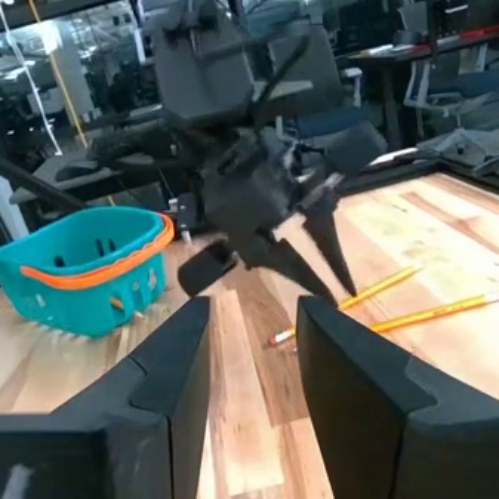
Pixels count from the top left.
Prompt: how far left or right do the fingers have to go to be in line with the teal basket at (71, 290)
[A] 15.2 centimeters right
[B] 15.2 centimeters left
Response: B

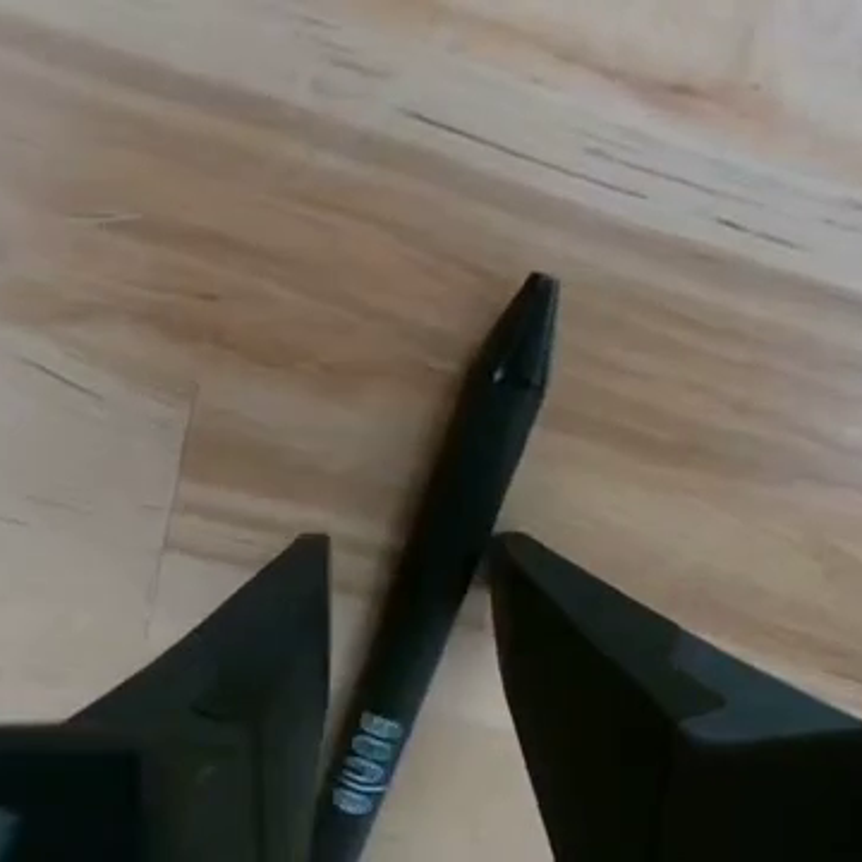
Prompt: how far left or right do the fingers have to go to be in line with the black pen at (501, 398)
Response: 0.9 centimeters right

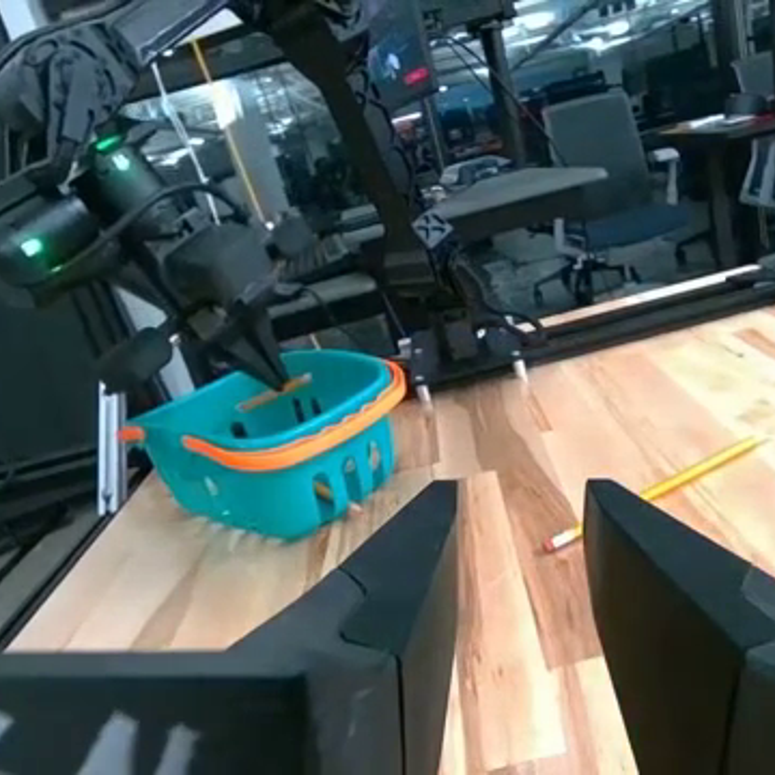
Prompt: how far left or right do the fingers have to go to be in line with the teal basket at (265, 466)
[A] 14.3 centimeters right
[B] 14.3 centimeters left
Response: B

